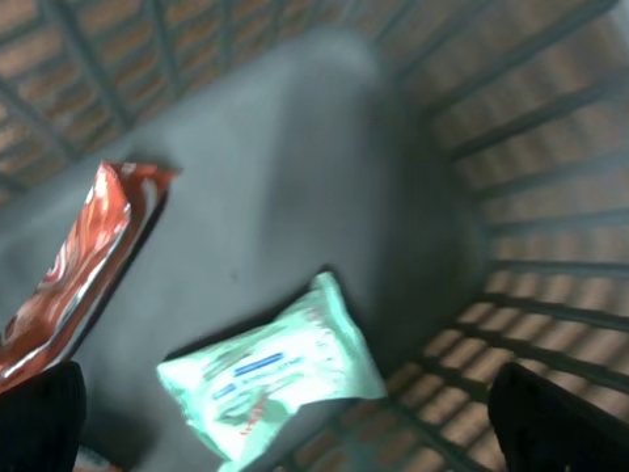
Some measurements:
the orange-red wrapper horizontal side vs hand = left
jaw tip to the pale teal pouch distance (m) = 0.170
